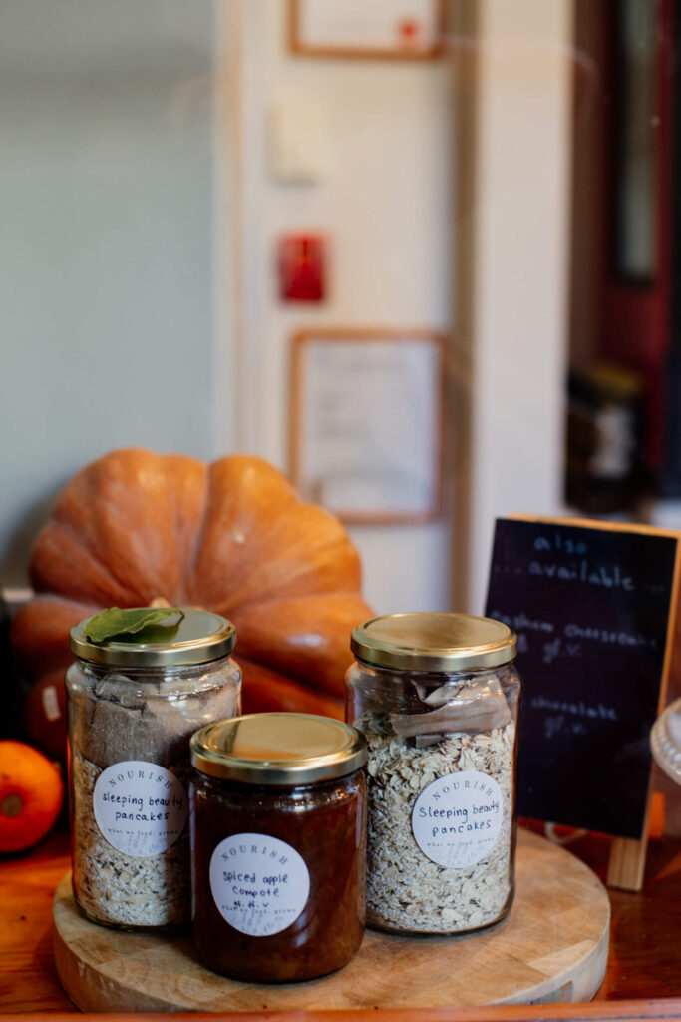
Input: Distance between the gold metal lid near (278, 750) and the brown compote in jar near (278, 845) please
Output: 46 millimetres
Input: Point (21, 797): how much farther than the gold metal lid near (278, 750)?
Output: 187 millimetres
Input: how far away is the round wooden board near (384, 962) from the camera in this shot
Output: 843 millimetres
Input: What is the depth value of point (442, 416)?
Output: 2385 millimetres
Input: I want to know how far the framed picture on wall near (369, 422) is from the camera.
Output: 2372 millimetres
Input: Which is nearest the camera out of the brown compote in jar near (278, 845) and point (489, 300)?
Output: The brown compote in jar near (278, 845)
